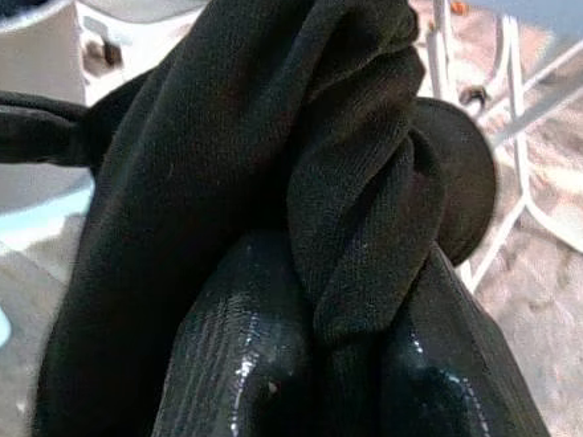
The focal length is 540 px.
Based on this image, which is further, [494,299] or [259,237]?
[494,299]

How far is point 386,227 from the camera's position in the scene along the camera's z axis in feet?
0.218

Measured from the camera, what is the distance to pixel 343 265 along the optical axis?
0.210 feet

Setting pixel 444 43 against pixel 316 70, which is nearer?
pixel 316 70

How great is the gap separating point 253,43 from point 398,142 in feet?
0.082

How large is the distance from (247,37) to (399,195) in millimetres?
31

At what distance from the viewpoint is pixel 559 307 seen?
1133mm

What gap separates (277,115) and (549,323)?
1175 mm

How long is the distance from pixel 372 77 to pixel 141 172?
36 millimetres

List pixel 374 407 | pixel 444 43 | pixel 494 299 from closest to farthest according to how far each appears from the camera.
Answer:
pixel 374 407 → pixel 444 43 → pixel 494 299

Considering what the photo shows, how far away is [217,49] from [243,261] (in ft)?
0.101

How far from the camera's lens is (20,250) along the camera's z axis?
1095 millimetres

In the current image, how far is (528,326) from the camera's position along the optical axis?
109.2cm

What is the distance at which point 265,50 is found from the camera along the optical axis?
7.7cm

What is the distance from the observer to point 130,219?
0.076 meters

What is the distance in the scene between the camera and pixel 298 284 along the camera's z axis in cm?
6.6

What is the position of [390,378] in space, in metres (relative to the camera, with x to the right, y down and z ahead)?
(0.011, 0.018, 0.060)

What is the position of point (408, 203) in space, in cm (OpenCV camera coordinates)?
(1.5, -0.2, 7.1)

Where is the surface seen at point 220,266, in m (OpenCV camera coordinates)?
(-0.009, 0.006, 0.070)

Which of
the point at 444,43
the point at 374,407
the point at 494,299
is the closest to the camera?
the point at 374,407

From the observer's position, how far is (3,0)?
0.642 metres
